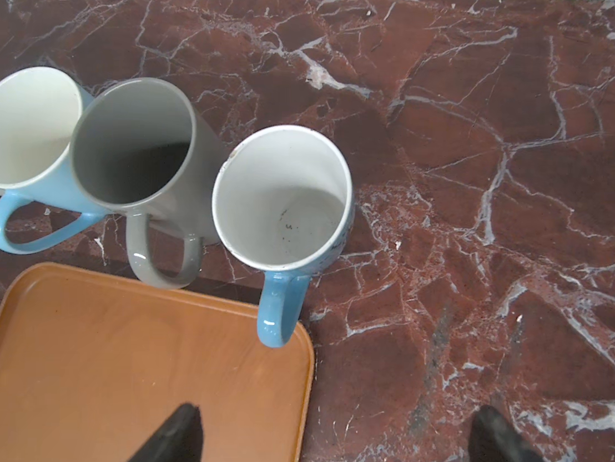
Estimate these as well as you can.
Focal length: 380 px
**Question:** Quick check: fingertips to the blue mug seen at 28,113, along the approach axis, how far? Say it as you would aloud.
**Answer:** eight inches

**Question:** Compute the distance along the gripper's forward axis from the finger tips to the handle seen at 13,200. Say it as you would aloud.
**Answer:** six inches

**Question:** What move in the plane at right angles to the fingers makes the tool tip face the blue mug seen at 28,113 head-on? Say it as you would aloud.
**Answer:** left by nine inches / up by one inch

